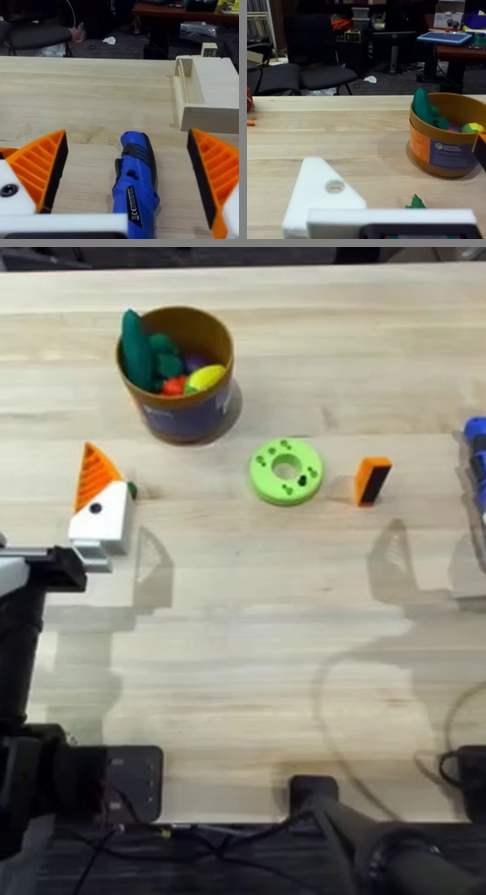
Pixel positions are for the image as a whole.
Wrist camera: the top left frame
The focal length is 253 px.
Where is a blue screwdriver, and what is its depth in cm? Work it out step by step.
Pixel: (136, 183)
Edge pixels: (112, 189), (157, 189)
Size in pixels = 157 - 112 = 45 px
Physical size ≈ 5.4 cm
Depth = focal length × physical size / size in pixels = 253 × 5.4 / 45 = 30.4 cm
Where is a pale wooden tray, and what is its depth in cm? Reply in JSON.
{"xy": [211, 93], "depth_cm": 42.6}
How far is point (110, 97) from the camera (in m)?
0.512
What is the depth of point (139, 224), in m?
0.255
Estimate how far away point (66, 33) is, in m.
2.026
